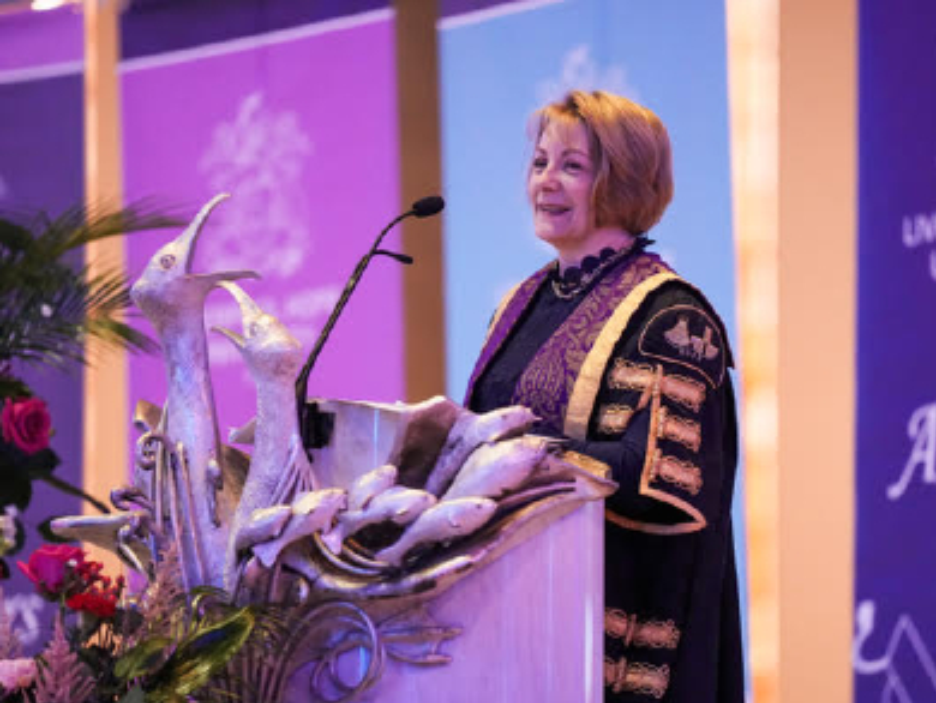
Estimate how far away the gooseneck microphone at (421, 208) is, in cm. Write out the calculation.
Edges: (432, 194), (306, 448)
Real size across the view ≈ 37.9 cm
Size in the image = √((432 - 306)² + (448 - 194)²) = 284 px
Focal length ≈ 4290 px
Distance = focal length × real size / size in the image = 4290 × 37.9 / 284 = 572.5 cm
